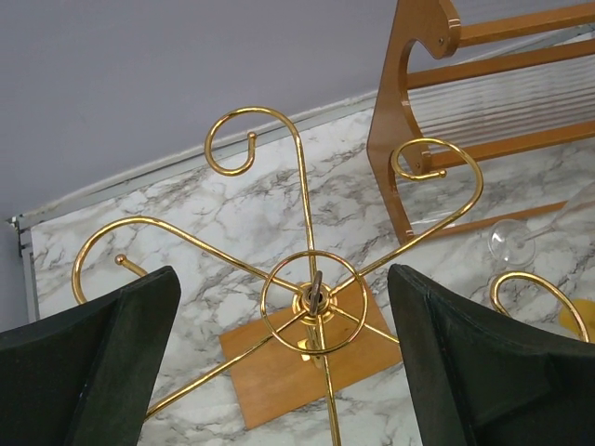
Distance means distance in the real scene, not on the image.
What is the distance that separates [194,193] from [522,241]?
513mm

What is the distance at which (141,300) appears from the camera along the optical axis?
112 millimetres

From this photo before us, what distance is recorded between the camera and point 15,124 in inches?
18.56

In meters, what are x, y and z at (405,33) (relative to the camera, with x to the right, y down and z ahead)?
(0.108, -0.200, 0.373)

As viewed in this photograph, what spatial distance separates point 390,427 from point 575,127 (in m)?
0.429

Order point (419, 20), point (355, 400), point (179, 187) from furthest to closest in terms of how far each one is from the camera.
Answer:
point (179, 187)
point (355, 400)
point (419, 20)

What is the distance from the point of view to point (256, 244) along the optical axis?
0.554 meters

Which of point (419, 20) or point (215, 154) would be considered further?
point (215, 154)

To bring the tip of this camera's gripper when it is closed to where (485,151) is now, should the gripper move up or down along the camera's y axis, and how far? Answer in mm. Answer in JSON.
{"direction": "up", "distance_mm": 107}

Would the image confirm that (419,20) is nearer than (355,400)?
Yes

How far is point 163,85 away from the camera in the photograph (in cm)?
50.9

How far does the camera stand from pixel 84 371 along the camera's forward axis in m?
0.083

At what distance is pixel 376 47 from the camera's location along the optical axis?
1.972 ft

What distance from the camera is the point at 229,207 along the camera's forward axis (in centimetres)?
58.1

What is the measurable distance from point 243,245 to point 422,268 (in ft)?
0.878

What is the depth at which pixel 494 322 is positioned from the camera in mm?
86

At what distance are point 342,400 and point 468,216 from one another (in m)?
0.329

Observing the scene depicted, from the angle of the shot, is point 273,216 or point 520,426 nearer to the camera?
point 520,426

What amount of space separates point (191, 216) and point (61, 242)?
205mm

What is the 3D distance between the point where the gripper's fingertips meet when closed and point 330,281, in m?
0.385

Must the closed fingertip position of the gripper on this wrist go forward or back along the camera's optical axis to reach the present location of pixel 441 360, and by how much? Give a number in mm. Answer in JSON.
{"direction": "back", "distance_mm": 52}

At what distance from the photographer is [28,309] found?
0.537 metres

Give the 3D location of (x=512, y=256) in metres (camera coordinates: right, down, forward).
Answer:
(0.312, 0.043, 0.533)

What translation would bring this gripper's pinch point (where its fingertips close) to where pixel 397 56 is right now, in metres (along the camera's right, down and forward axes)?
(0.116, -0.212, 0.259)

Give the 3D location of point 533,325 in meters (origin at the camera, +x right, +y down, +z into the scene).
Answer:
(0.317, 0.133, 0.492)

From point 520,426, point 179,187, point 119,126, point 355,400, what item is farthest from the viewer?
point 179,187

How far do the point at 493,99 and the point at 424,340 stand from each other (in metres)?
0.679
